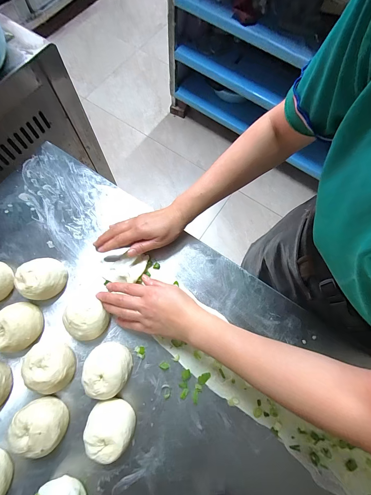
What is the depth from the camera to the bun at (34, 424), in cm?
35.3
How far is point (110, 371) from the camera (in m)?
0.356
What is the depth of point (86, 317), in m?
0.363
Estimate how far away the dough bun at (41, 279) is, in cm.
41.5
